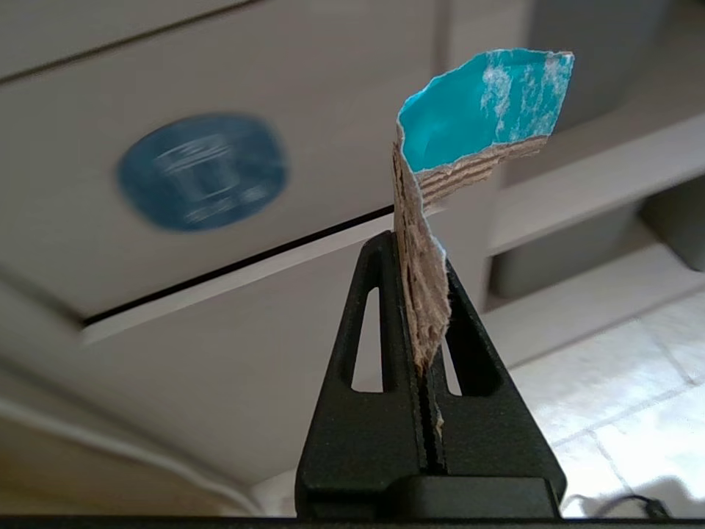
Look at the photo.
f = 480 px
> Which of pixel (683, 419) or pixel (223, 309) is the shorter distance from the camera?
pixel (223, 309)
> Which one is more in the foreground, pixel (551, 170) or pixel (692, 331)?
pixel (551, 170)
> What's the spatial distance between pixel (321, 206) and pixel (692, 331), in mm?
822
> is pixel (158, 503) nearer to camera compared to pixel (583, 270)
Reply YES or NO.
YES
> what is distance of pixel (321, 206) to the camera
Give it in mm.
372
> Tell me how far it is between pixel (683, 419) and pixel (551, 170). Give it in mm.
538
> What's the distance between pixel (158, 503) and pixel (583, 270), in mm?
795
